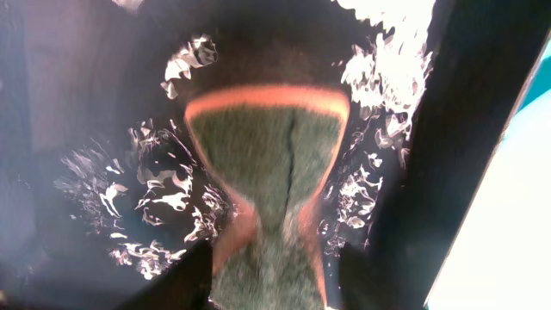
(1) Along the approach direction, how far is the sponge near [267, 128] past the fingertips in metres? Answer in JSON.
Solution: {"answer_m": 0.007}
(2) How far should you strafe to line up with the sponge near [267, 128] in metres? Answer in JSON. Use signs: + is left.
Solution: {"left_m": 0.002}
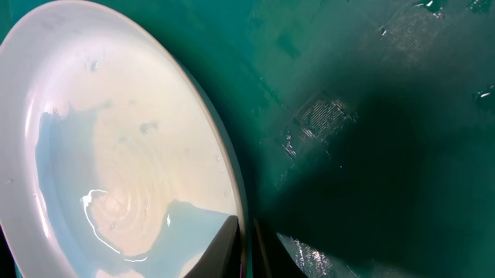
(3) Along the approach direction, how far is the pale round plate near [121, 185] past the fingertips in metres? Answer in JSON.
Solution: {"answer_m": 0.041}
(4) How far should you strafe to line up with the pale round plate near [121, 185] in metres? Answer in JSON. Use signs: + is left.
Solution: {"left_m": 0.068}
